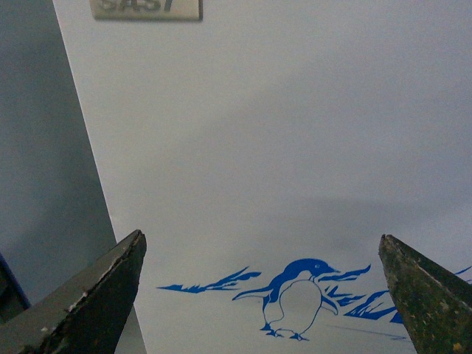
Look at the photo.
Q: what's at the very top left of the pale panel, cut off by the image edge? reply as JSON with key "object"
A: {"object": "label plate with dark lettering"}
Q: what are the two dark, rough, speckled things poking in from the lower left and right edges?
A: the gripper's fingers
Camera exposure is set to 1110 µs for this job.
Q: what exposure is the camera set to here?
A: 1110 µs
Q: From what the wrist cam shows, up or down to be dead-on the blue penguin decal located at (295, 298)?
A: Down.
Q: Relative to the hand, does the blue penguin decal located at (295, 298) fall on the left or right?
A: Right.
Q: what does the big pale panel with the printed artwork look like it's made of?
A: It looks like smooth painted metal.
